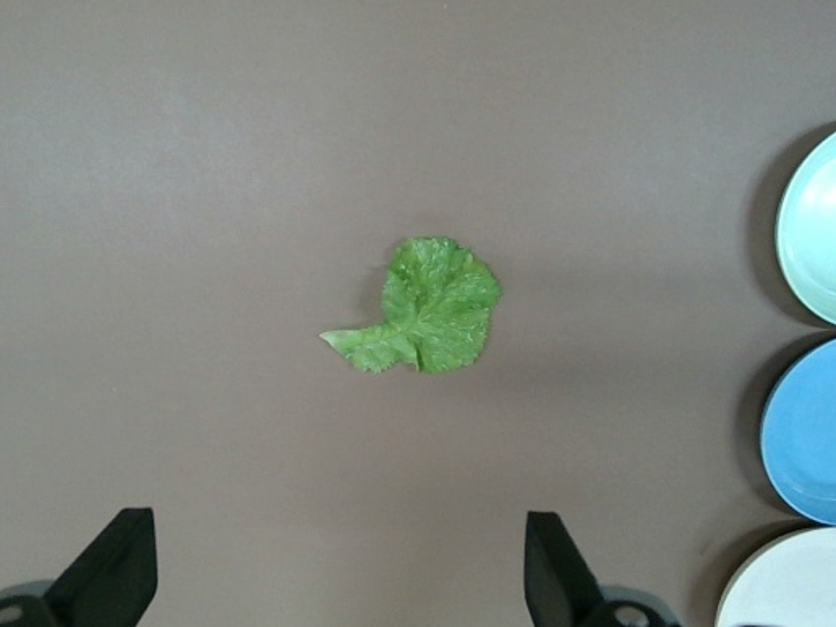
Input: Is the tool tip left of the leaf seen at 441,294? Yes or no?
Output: Yes.
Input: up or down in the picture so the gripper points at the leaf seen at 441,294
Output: up
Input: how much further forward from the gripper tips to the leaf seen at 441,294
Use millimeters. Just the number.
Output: 436
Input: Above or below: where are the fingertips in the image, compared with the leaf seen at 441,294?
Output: Below.
